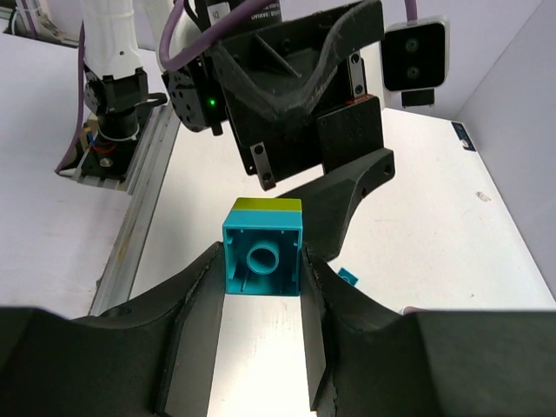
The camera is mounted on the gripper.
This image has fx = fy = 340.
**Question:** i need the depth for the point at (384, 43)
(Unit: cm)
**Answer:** Depth: 23.5 cm.

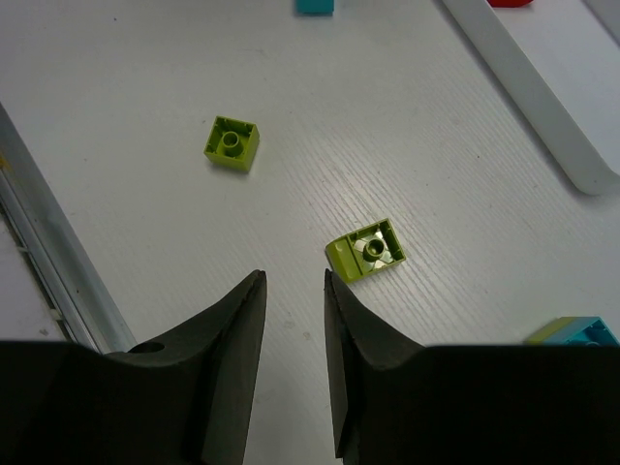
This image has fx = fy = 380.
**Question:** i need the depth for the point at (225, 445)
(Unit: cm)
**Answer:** Depth: 8.4 cm.

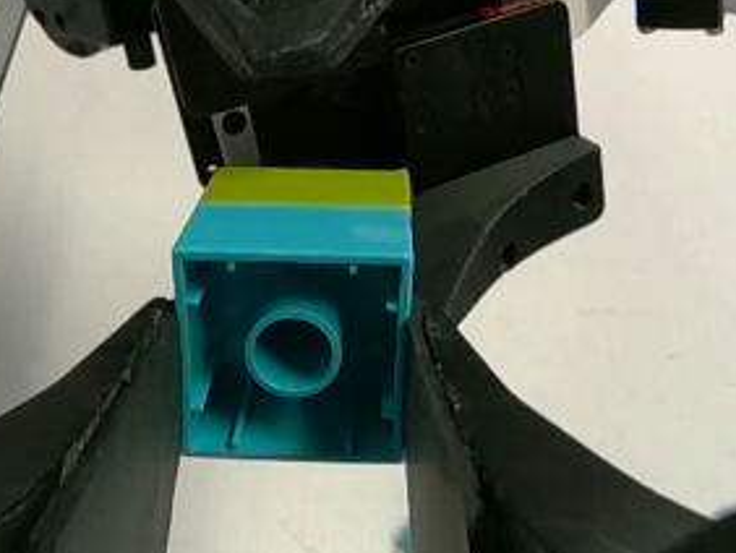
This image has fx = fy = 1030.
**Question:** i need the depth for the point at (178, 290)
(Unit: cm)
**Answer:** Depth: 13.2 cm.

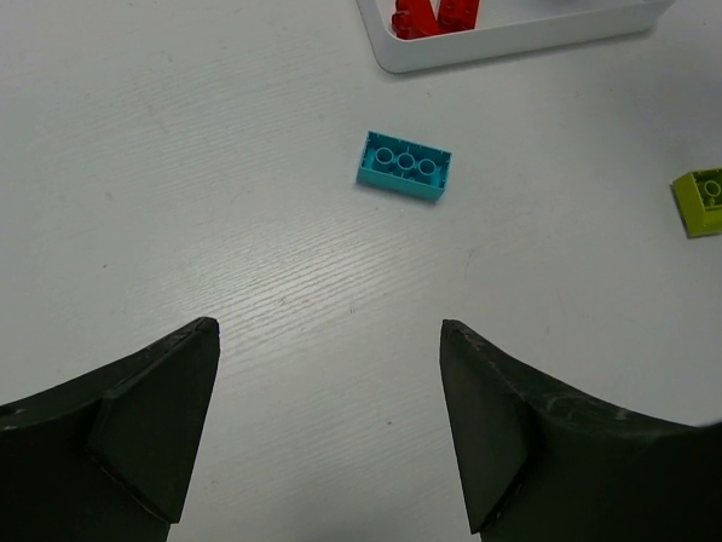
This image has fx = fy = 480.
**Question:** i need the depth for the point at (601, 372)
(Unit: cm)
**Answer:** Depth: 34.7 cm.

